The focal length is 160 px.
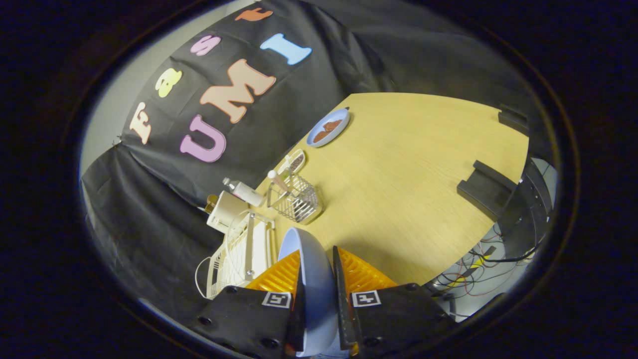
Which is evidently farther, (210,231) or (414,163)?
(210,231)

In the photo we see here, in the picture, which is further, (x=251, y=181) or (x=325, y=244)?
(x=251, y=181)

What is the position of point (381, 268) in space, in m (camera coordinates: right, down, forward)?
(0.082, 0.132, 0.192)

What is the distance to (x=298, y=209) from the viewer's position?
0.37 meters

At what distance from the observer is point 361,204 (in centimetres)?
29.8

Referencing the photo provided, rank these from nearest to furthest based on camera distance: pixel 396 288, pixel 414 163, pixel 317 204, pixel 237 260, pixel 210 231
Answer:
pixel 396 288
pixel 414 163
pixel 317 204
pixel 237 260
pixel 210 231

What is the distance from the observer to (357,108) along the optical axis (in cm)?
55.3

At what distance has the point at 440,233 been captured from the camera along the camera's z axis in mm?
166

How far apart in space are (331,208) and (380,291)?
11.12 inches

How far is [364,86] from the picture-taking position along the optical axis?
0.71 m

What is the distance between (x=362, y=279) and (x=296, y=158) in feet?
1.87

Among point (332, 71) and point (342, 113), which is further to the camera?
point (332, 71)

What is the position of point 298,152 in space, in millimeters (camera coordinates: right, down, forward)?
(-96, -153, 631)

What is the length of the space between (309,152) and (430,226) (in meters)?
0.48

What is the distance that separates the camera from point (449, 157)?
0.692ft

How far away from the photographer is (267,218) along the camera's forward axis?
463 mm

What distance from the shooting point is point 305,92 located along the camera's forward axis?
726mm

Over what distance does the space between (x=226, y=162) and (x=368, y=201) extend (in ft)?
2.95

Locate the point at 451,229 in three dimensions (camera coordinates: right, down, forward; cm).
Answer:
(16.9, 6.5, 15.7)

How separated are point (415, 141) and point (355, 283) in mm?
319

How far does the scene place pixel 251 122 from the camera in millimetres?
774

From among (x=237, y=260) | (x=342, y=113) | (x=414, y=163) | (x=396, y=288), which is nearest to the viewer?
(x=396, y=288)

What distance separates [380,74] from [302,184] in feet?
2.80
